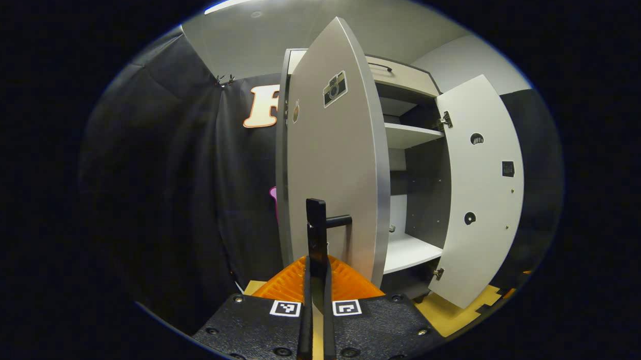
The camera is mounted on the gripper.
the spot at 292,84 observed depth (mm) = 309
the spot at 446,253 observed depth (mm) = 364
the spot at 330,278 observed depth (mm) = 89
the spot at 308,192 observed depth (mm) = 219
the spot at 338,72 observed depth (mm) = 140
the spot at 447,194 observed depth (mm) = 409
